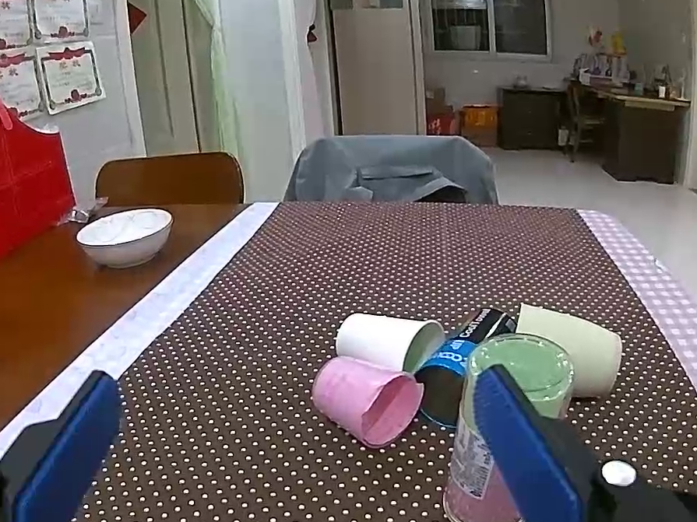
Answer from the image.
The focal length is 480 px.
will need to grip the pink cup near [374, 402], how wide is it
Answer in inches. Edge to edge, the pink cup near [374, 402] spans 2.2 inches.
From this vantage point, how far off is the red bag near [11, 188] (inches)? From the viewpoint of this photo, the red bag near [11, 188] is 33.1 inches away.
Camera distance of the pink cup near [374, 402] (inches)? Looking through the camera, the pink cup near [374, 402] is about 13.2 inches away.
For the white cup near [392, 342] and the white bowl, which is farther from the camera? When the white cup near [392, 342] and the white bowl are compared by camera distance, the farther is the white bowl.
